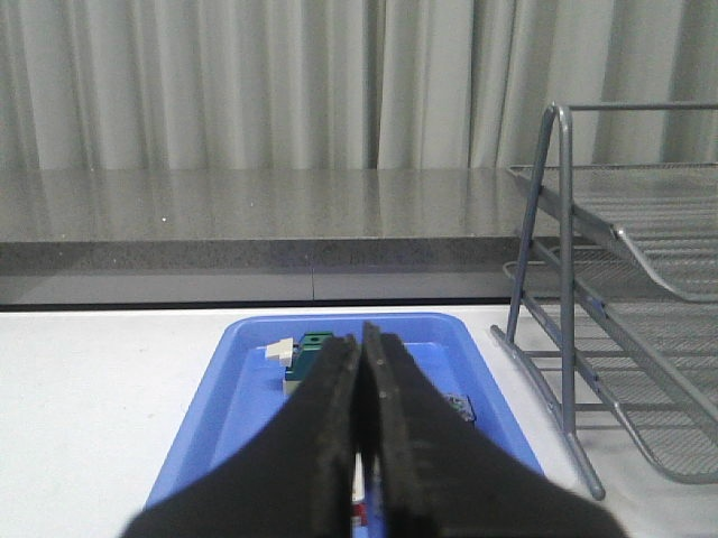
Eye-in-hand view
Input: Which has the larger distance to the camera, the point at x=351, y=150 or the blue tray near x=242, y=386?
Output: the point at x=351, y=150
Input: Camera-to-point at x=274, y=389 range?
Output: 52.8 centimeters
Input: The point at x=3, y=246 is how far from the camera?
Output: 69.7 centimeters
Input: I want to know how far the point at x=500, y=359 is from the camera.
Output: 59.2 centimeters
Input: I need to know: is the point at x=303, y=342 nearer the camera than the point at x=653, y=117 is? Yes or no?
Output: yes
